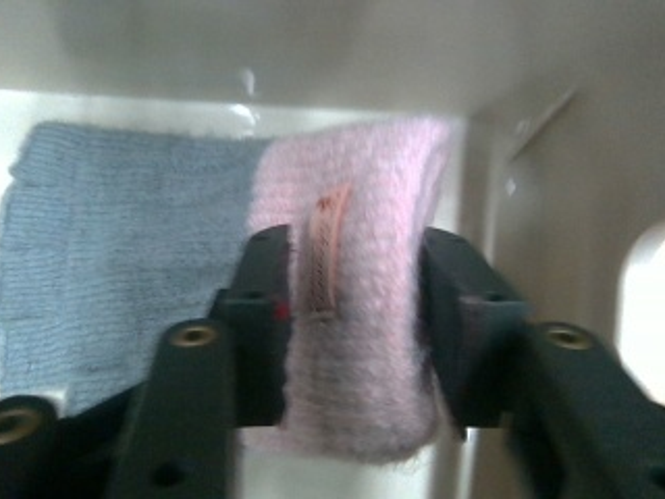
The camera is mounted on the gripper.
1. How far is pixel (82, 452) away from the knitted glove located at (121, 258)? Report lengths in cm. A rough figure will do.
10cm
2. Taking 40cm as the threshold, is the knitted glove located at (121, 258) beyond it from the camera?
no
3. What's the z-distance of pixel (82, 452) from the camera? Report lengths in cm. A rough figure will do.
6cm
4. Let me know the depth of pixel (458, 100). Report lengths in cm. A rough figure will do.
15cm
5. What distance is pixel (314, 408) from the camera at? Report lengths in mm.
92mm
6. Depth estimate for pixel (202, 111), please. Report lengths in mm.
170mm
